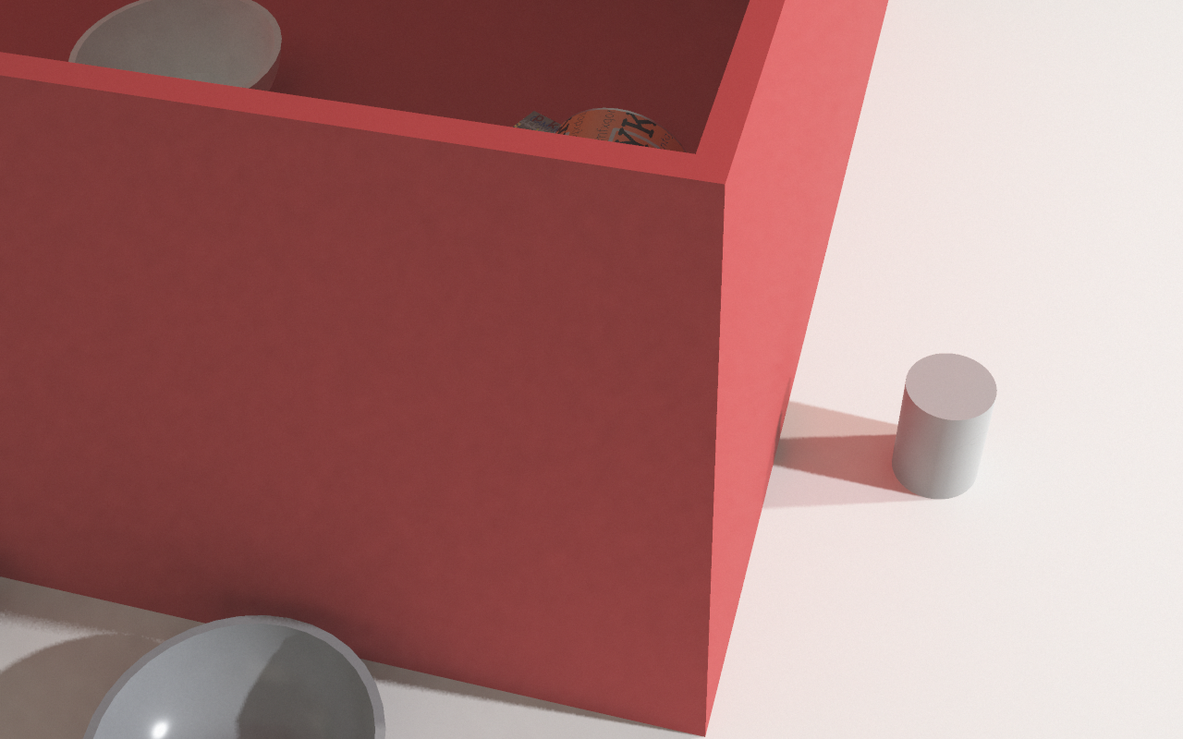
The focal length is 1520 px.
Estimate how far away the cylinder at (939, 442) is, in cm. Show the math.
Actual size ≈ 5.0 cm
Edge pixels: (929, 497), (957, 355)
Size in pixels = √((957 − 929)² + (497 − 355)²) = 145 px
Distance from the camera = focal length × actual size ÷ size in pixels = 1520 × 5.0 ÷ 145 = 52.4 cm
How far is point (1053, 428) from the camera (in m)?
0.534
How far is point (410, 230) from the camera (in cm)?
32.9
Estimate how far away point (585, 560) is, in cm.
40.5
